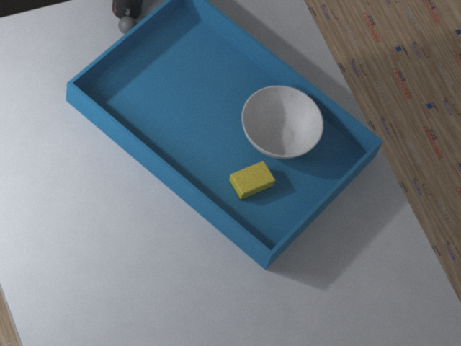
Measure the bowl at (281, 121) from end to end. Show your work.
Actual size ≈ 18.1 cm
Edge pixels: (253, 93), (309, 149)
Size in pixels = sqrt((309 - 253)^2 + (149 - 93)^2) = 79 px
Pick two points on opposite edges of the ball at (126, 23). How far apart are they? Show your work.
Actual size ≈ 4.0 cm
Edge pixels: (119, 29), (133, 18)
Size in pixels = sqrt((133 - 119)^2 + (29 - 18)^2) = 18 px
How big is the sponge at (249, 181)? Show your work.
Actual size ≈ 9.0 cm
Edge pixels: (233, 188), (270, 173)
Size in pixels = sqrt((270 - 233)^2 + (188 - 173)^2) = 40 px
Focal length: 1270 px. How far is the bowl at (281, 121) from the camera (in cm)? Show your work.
Distance from the camera = focal length * actual size / size in pixels = 1270 * 18.1 / 79 = 291.0 cm
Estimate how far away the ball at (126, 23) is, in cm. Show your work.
Distance from the camera = focal length * actual size / size in pixels = 1270 * 4.0 / 18 = 282.2 cm
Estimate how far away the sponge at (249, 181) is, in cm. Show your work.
Distance from the camera = focal length * actual size / size in pixels = 1270 * 9.0 / 40 = 285.8 cm
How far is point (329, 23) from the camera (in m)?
3.874
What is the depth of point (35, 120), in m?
2.843
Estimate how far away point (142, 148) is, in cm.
276.9
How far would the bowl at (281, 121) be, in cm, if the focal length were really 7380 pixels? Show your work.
Distance from the camera = focal length * actual size / size in pixels = 7380 * 18.1 / 79 = 1690.9 cm
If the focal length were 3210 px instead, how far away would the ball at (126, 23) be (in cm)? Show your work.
Distance from the camera = focal length * actual size / size in pixels = 3210 * 4.0 / 18 = 713.3 cm
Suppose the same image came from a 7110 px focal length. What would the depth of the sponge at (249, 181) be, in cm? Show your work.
Distance from the camera = focal length * actual size / size in pixels = 7110 * 9.0 / 40 = 1599.8 cm
